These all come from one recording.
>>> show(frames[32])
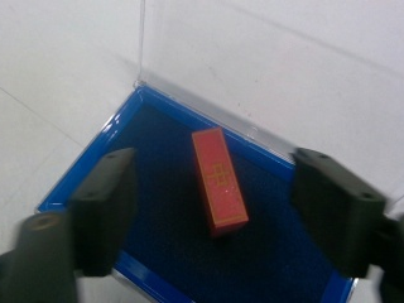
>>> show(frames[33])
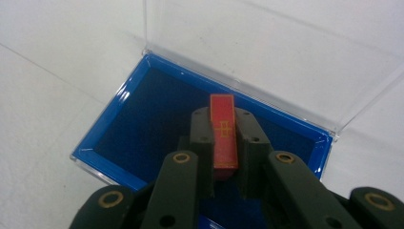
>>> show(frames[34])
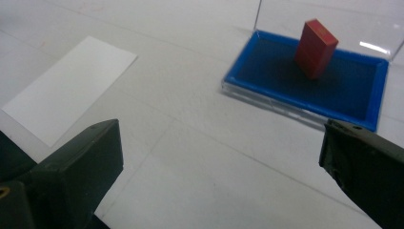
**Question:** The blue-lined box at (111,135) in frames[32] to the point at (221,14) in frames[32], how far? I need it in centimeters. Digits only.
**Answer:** 12

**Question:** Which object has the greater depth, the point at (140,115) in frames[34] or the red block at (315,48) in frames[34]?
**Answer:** point at (140,115) in frames[34]

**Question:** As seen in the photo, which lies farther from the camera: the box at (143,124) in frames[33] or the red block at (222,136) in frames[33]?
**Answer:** box

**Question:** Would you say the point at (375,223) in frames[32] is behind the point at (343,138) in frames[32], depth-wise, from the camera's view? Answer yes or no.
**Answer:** No.

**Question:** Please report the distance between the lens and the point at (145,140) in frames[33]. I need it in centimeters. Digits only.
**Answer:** 12

